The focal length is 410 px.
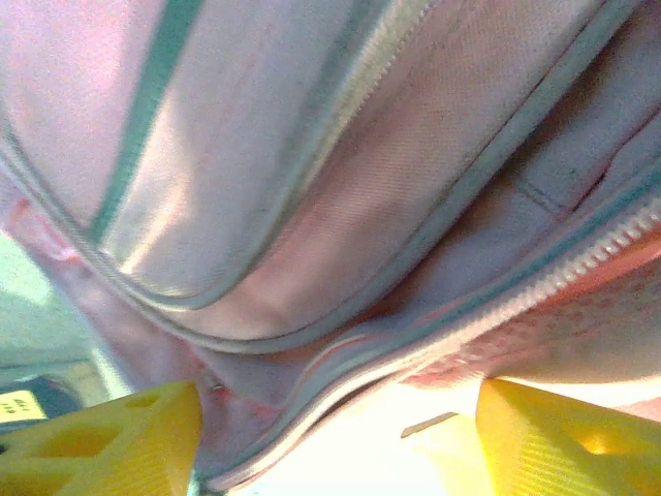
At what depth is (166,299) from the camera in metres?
0.13

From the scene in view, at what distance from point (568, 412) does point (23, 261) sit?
1.249 feet

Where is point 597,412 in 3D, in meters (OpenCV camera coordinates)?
(0.048, 0.029, 0.073)

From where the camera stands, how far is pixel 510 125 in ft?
0.25

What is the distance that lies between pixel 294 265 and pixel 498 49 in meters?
0.07

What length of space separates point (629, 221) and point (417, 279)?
0.04m

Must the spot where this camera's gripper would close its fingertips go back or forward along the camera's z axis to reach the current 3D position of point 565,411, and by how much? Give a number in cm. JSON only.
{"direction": "back", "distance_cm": 2.0}

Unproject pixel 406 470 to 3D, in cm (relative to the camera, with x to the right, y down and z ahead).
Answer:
(3.7, 10.8, 19.8)

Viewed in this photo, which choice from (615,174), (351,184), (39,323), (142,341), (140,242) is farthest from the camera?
(39,323)

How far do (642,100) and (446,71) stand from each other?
0.111 ft

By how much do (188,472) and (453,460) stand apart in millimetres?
130

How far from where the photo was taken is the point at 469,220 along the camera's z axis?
0.09 m

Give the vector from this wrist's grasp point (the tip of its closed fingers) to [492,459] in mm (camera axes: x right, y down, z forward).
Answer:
(34, 11, -5)

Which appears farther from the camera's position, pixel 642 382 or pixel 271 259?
pixel 271 259

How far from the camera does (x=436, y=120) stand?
85mm

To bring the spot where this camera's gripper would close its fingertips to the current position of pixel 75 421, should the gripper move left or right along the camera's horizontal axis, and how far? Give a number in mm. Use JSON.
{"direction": "left", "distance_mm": 48}

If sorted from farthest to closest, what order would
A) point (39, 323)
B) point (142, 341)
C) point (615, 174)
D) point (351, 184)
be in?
point (39, 323) > point (142, 341) > point (351, 184) > point (615, 174)

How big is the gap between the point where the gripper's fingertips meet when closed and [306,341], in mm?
28

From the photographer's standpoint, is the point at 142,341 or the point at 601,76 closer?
the point at 601,76

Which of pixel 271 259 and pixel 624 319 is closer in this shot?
pixel 624 319

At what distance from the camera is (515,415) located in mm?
75

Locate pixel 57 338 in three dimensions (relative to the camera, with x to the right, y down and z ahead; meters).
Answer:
(-0.225, 0.071, 0.328)

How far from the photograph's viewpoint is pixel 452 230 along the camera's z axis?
9.3 cm

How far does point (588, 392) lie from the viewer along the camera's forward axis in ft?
0.28

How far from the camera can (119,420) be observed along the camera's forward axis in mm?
73

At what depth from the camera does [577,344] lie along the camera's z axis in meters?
0.08
